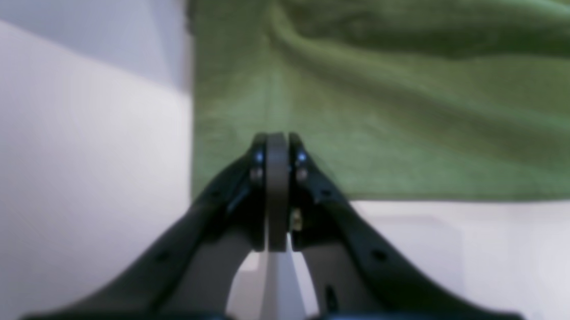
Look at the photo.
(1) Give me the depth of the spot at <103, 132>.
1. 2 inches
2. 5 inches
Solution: 2.
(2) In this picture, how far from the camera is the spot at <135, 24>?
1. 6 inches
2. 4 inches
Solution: 1.
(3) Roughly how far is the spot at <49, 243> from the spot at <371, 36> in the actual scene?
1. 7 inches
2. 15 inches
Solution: 1.
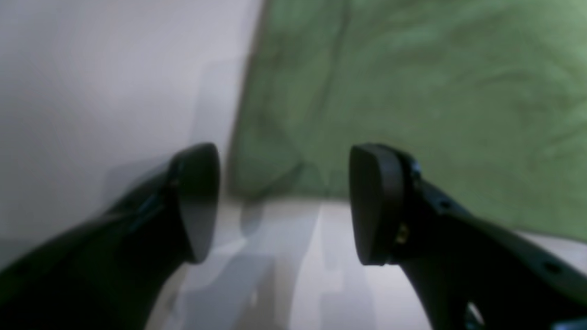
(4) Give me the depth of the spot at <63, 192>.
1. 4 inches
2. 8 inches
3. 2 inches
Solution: 1.
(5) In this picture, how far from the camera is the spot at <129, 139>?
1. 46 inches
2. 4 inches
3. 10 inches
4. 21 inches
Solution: 2.
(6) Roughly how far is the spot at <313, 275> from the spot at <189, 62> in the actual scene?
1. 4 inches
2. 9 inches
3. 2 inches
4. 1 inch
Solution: 1.
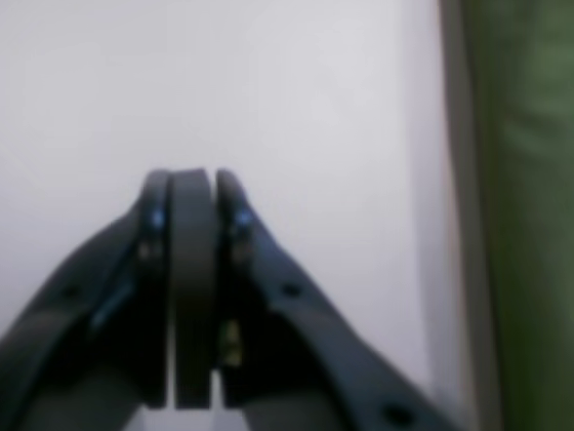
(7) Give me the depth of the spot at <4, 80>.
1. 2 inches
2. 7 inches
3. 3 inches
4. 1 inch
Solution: 2.
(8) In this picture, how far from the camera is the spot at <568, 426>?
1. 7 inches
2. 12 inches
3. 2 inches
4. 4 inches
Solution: 1.
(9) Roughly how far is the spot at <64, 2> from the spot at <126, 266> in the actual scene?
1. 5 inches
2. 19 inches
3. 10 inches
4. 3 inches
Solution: 1.
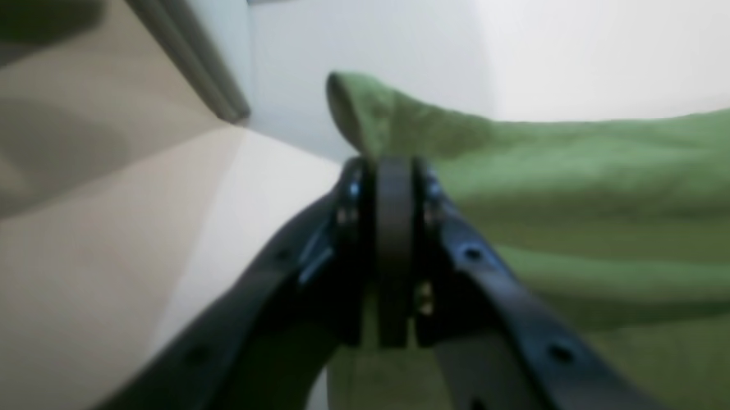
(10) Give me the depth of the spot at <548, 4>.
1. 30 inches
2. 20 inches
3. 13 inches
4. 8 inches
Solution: 3.
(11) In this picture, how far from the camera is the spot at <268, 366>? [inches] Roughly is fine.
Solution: 3 inches
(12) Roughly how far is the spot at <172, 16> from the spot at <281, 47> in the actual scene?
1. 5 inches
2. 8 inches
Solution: 1.
